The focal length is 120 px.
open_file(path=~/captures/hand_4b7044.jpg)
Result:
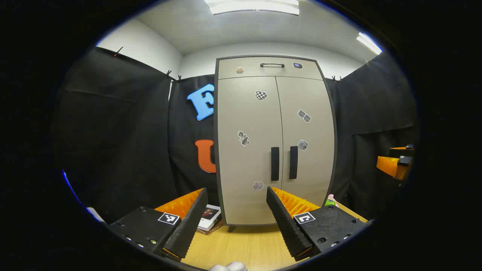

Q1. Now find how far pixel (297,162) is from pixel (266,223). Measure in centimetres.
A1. About 38.3 cm

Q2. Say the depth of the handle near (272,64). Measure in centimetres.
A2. About 44.2 cm

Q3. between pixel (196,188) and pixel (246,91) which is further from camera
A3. Pixel (196,188)

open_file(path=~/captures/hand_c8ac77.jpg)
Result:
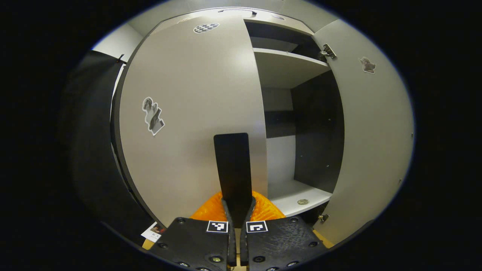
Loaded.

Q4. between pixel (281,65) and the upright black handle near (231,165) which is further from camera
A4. Pixel (281,65)

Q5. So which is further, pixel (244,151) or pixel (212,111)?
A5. Pixel (212,111)

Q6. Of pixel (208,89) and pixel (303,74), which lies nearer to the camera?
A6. Pixel (208,89)

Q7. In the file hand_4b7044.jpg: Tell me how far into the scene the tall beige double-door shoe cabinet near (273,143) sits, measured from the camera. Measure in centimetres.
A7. About 43.5 cm

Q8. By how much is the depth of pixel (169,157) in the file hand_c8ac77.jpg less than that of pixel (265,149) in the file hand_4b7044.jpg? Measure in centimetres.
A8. 29.0 cm

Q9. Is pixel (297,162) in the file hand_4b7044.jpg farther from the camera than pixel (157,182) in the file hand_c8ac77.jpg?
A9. Yes

